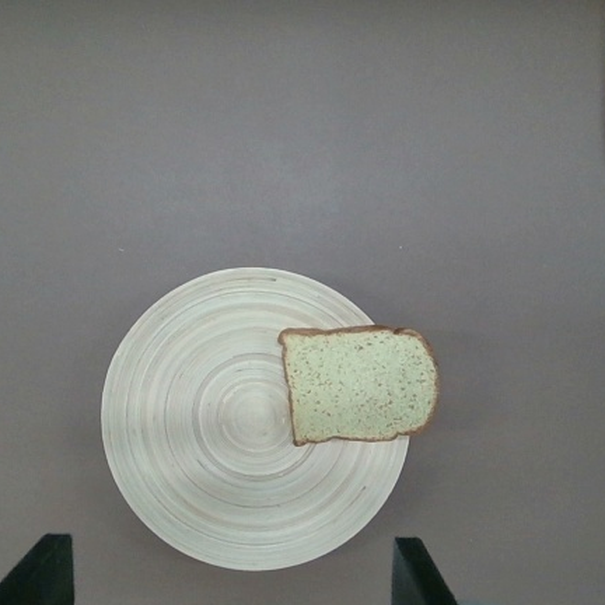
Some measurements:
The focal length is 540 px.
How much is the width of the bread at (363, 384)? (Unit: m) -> 0.137 m
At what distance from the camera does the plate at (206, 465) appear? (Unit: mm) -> 552 mm
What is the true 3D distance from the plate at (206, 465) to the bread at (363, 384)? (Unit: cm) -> 18.0 cm
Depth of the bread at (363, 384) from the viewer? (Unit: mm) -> 504 mm
